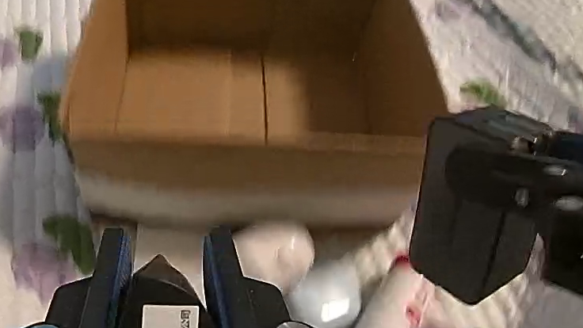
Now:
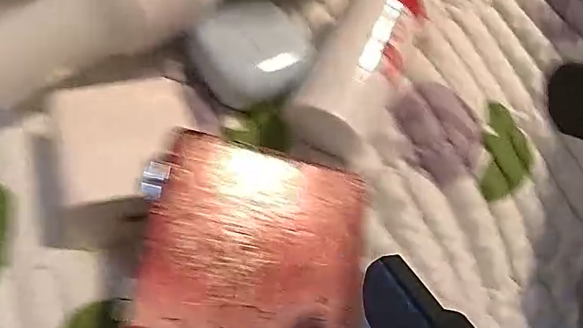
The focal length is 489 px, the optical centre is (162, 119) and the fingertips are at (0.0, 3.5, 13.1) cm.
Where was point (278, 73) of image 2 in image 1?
[337, 320]
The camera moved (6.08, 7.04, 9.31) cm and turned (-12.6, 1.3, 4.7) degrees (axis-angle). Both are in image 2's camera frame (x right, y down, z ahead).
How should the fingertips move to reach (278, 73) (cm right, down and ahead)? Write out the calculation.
Same point in image 1: (337, 320)
Lens distortion: too large to triangulate
Estimated depth ≈ 19.1 cm
Right of the camera ≈ 4.7 cm
Down from the camera ≈ -1.8 cm
Offset = (right, down, depth) - fingertips = (4.7, -1.8, 19.1) - (0.0, 3.5, 13.1) = (4.7, -5.3, 6.0) cm
Would closing now pinch that exact spot? no
